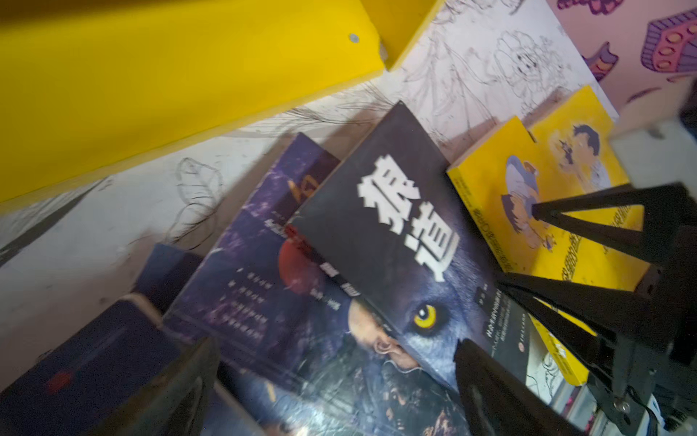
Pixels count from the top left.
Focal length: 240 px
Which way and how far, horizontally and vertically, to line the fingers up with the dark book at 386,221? right by 0.040 m, up by 0.001 m
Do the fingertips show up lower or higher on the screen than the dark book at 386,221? lower
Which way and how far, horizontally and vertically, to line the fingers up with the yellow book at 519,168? right by 0.194 m, up by 0.013 m
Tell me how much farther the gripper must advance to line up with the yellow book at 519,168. 0.181 m
